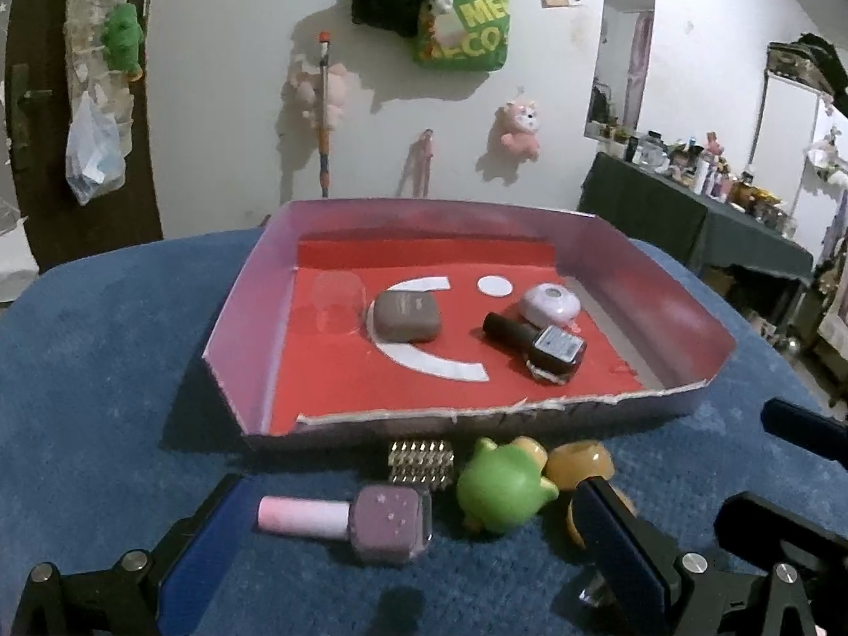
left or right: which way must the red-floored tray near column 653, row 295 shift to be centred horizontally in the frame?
left
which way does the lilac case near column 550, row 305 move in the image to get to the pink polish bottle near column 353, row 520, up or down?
down
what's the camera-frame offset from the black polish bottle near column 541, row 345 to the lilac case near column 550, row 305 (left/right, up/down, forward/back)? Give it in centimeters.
2.1 cm to the right, 3.4 cm up and 3.6 cm forward
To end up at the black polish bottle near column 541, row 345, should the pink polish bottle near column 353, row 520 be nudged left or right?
right
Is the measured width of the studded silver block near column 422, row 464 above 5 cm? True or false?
false
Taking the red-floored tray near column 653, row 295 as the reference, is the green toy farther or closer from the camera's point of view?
closer
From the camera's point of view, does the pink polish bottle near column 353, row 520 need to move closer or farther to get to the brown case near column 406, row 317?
farther
